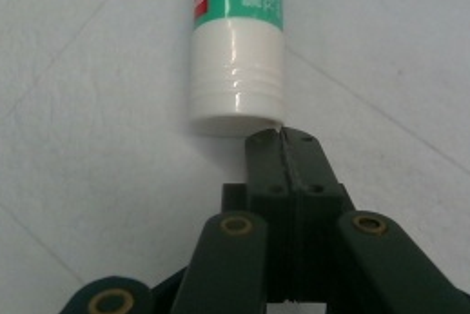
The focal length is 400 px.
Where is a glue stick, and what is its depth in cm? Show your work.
Position in the image: (236, 84)
Endpoints: (195, 29), (282, 29)
Span in the image = 282 - 195 = 87 px
True span ≈ 2.5 cm
Depth = focal length * true span / span in the image = 400 * 2.5 / 87 = 11.5 cm
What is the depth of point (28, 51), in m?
0.129
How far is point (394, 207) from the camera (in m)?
0.112
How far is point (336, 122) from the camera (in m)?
0.118
